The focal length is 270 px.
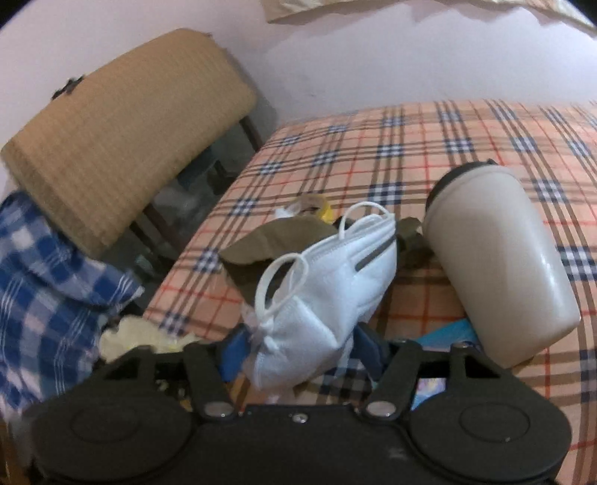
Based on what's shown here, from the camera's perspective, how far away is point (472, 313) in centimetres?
14.5

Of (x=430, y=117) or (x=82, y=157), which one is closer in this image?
(x=430, y=117)

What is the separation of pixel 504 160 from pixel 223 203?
15.97 inches

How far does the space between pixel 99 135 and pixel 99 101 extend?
10.7cm

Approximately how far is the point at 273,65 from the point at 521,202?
1.078 metres

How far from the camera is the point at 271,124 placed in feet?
3.686

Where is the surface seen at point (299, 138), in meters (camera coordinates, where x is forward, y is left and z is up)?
(0.490, 0.001, 0.231)

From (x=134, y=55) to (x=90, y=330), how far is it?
81.9cm

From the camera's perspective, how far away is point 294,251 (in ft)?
0.610

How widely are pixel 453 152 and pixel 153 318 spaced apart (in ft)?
1.412

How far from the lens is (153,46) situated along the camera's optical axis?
23.36 inches

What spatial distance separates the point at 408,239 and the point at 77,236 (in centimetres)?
72.0

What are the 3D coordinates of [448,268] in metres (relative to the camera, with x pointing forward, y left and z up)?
(0.166, -0.098, -0.005)

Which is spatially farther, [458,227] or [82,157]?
[82,157]

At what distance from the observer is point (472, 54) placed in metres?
0.572

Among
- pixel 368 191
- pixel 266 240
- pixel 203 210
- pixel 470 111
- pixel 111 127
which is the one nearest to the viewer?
pixel 266 240

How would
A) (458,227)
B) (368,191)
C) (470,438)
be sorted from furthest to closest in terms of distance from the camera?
(368,191) > (458,227) > (470,438)

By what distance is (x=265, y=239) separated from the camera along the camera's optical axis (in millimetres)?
199

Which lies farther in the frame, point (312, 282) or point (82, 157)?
point (82, 157)

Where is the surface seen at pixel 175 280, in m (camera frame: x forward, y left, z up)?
(0.334, 0.162, -0.025)

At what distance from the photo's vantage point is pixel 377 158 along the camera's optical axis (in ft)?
1.154

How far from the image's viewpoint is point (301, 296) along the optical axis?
0.374 feet

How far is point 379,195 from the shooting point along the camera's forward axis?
300 mm
